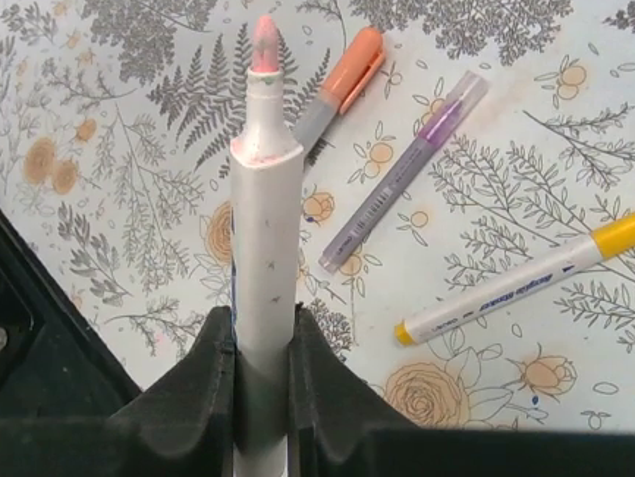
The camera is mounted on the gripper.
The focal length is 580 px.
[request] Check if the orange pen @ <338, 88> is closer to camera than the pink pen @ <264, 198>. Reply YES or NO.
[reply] NO
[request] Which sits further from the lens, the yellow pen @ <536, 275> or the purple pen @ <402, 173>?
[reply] The purple pen is farther.
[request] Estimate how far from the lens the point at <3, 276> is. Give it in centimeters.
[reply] It's 43.2 centimeters away.
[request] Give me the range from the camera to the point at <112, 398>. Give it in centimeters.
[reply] 35.8 centimeters, roughly.
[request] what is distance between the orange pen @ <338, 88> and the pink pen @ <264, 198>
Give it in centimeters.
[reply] They're about 22.3 centimeters apart.
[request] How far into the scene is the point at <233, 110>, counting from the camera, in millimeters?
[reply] Its depth is about 363 millimeters.
